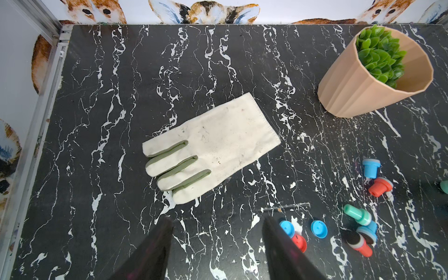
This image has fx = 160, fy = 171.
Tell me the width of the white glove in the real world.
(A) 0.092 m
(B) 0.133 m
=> (B)
